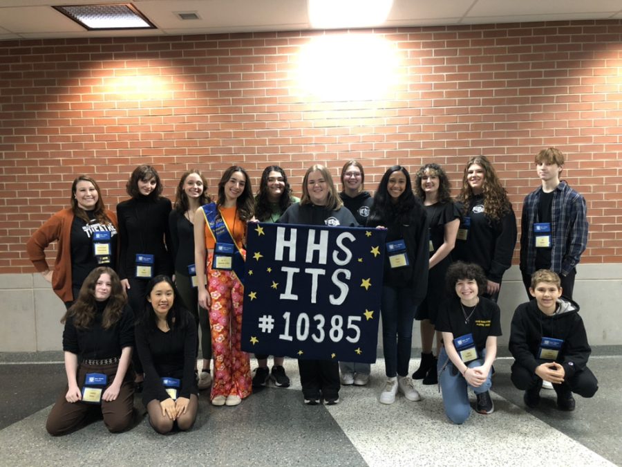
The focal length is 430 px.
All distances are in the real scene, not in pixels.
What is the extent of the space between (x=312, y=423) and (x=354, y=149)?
2.46m

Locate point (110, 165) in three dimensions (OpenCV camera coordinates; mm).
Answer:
(-1959, -661, 4207)

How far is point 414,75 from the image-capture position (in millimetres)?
4078

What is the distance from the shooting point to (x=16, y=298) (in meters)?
4.26

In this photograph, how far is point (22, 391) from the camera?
3.52m

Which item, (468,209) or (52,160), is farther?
(52,160)

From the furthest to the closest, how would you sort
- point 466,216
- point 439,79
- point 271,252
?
point 439,79, point 466,216, point 271,252

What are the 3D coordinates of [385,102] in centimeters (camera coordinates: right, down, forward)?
(71, -125, 409)

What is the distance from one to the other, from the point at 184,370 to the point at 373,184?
2394 mm

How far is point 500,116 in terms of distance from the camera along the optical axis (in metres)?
4.09

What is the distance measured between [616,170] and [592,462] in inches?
114

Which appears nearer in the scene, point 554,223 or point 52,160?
point 554,223

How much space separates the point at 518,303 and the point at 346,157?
2.18m

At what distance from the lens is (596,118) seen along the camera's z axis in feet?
13.4

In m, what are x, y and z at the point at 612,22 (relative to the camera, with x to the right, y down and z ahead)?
(2.81, -1.97, 4.02)

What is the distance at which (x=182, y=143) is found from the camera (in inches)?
164

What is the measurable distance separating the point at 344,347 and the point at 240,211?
118cm

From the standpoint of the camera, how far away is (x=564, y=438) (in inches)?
102

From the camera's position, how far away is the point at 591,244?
164 inches

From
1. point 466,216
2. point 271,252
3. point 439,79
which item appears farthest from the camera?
point 439,79

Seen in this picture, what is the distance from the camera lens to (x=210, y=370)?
368 centimetres

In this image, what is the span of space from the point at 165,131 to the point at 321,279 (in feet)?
7.80
